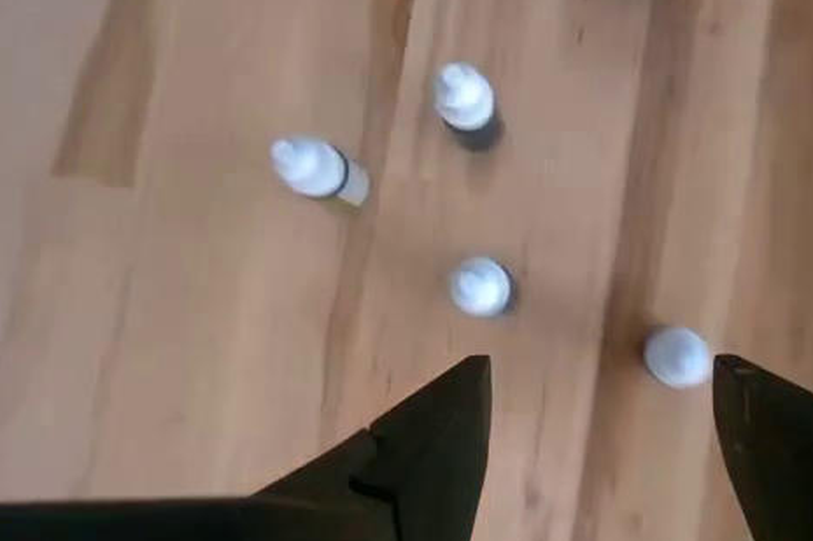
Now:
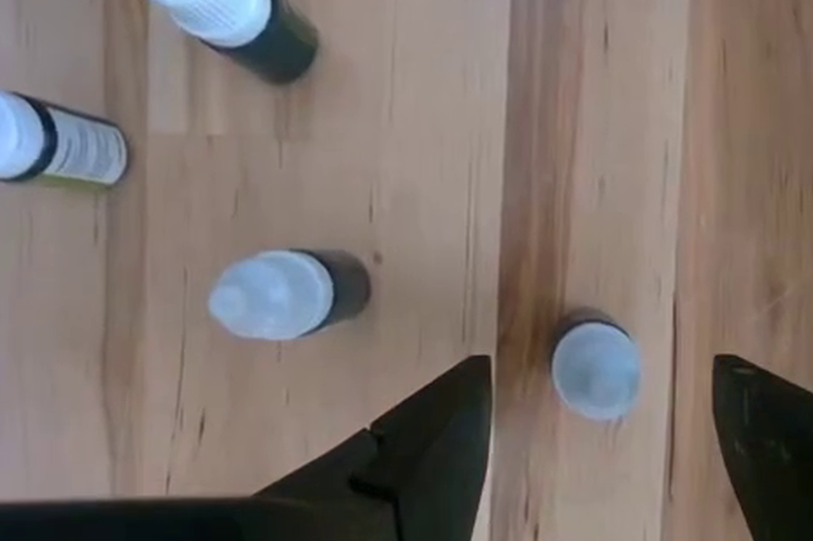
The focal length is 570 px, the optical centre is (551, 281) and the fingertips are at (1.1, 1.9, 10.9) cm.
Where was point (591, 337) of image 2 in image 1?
[674, 336]
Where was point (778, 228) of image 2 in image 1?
[806, 275]
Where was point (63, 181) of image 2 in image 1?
[340, 201]
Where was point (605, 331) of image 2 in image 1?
[684, 333]
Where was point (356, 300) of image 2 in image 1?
[514, 300]
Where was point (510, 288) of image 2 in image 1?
[614, 303]
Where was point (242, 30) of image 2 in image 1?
[478, 122]
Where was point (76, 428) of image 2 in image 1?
[304, 372]
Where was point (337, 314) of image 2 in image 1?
[506, 306]
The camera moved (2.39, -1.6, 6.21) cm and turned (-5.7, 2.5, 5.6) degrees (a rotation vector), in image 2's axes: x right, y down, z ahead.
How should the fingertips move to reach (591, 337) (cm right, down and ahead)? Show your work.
Match in image 1: (674, 336)
Lens distortion: small
Without the rotation = (674, 336) rotated by (5.7, -2.5, -5.6) degrees = (650, 268)
Shift in y = 268 - 337 = -69 px
Pixels from centre = 268 - 281 = -13 px
Depth = (focal length * move down - pixels from centre * move ahead) / shift = (570 * (-1.6) - (-13) * 6.21) / (-69) = (-912 - (-80.73)) / (-69) = -831.27 / (-69) = 12.0 cm
Right of the camera = (x - centre x) * depth / focal length = (591 - 551) * 12.0 / 570 = 0.8 cm
Down from the camera = (y - centre y) * depth / focal length = (337 - 281) * 12.0 / 570 = 1.2 cm
Offset = (right, down, depth) - fingertips = (0.8, 1.2, 12.0) - (1.1, 1.9, 10.9) = (-0.3, -0.7, 1.1) cm
Is that point where the fingertips would close? maybe
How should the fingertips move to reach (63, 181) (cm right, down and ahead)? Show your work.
Match in image 1: (340, 201)
Lens distortion: small
Without the rotation = (340, 201) rotated by (5.7, -2.5, -5.6) degrees = (297, 163)
Shift in x = 297 - 63 = 234 px
Pixels from centre = 297 - 551 = -254 px
Depth = (focal length * move right - pixels from centre * move ahead) / shift = (570 * 2.39 - (-254) * 6.21) / 234 = (1362.3 - (-1577.34)) / 234 = 2939.64 / 234 = 12.6 cm
Right of the camera = (x - centre x) * depth / focal length = (63 - 551) * 12.6 / 570 = -10.8 cm
Down from the camera = (y - centre y) * depth / focal length = (181 - 281) * 12.6 / 570 = -2.2 cm
Offset = (right, down, depth) - fingertips = (-10.8, -2.2, 12.6) - (1.1, 1.9, 10.9) = (-11.9, -4.1, 1.7) cm
Is that point where the fingertips would close? no
